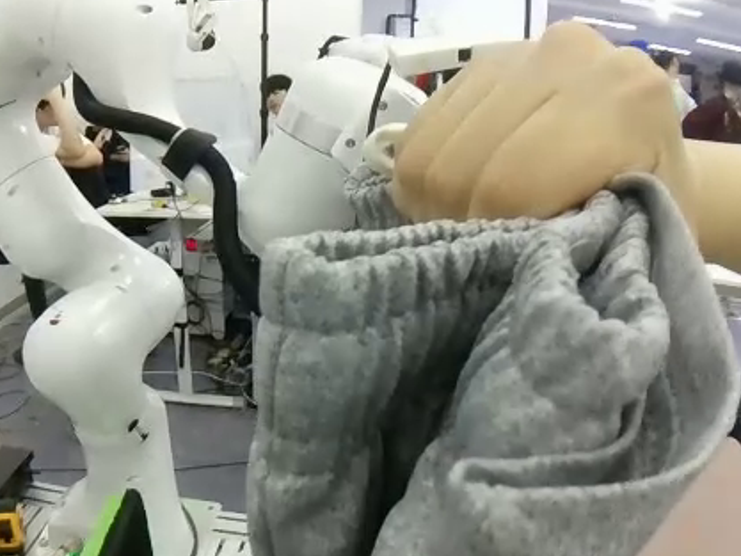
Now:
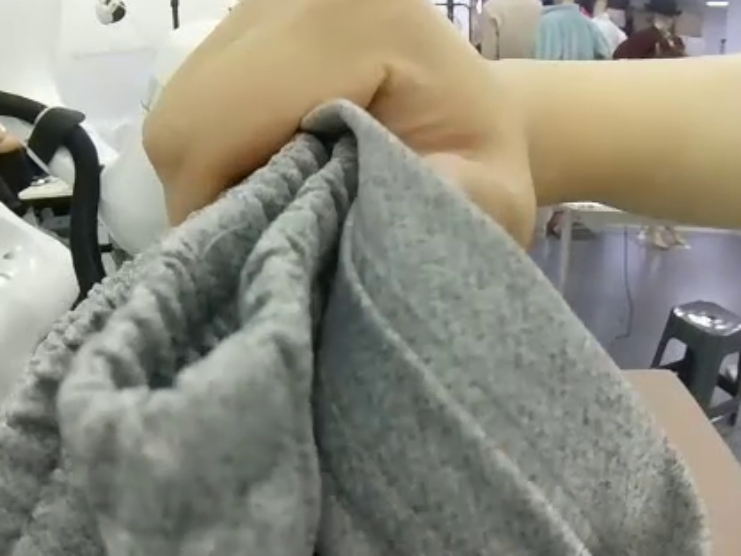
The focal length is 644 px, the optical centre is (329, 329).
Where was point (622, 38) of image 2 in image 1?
[692, 105]
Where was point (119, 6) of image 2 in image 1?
[210, 34]
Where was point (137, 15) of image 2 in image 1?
[227, 45]
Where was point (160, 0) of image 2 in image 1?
[250, 33]
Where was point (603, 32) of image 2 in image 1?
[677, 99]
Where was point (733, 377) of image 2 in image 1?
out of view
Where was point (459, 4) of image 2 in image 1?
hidden
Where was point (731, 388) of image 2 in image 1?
out of view
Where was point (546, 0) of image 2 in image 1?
hidden
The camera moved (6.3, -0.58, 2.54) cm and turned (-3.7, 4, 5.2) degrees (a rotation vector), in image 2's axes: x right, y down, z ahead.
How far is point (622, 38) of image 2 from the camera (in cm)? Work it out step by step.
Same point in image 1: (692, 105)
Lens distortion: too large to triangulate
Depth by eye ≈ 361.6 cm
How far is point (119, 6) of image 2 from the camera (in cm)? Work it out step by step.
Same point in image 1: (210, 34)
Lens distortion: too large to triangulate
Depth by eye ≈ 214.2 cm
